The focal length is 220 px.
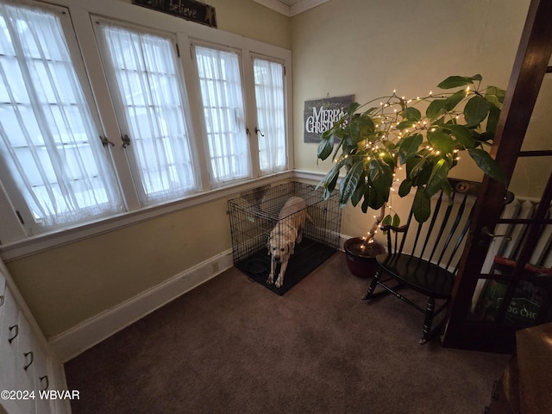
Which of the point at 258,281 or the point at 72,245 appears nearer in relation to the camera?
the point at 72,245

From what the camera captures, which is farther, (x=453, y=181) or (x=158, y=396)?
(x=453, y=181)

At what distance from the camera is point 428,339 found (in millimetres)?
1438

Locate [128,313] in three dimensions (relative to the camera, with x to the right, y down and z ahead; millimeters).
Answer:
(-1117, 809, 1658)

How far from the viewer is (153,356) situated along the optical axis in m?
1.42

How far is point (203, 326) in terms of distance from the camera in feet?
5.33

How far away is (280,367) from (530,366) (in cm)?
114

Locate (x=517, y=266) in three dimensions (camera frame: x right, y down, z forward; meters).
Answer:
(1.30, 0.32, 1.18)

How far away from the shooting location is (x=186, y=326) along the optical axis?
163cm

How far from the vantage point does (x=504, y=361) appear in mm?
1309

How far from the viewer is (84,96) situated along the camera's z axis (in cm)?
128

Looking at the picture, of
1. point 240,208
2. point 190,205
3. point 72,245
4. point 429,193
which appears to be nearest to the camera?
point 429,193

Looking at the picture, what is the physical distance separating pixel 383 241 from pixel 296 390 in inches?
61.3

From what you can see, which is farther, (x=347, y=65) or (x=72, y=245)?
(x=347, y=65)

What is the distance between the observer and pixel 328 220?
2.61 metres

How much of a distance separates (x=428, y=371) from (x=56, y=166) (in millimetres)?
2460

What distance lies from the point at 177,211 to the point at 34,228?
805 millimetres

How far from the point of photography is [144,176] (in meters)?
1.60

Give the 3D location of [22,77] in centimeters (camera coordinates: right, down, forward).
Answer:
(-127, -65, 110)

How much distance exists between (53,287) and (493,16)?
3.18m

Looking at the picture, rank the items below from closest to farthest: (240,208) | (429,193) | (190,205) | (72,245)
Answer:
(429,193)
(72,245)
(190,205)
(240,208)

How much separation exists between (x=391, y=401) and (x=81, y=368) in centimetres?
184

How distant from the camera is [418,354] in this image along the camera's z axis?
137 centimetres
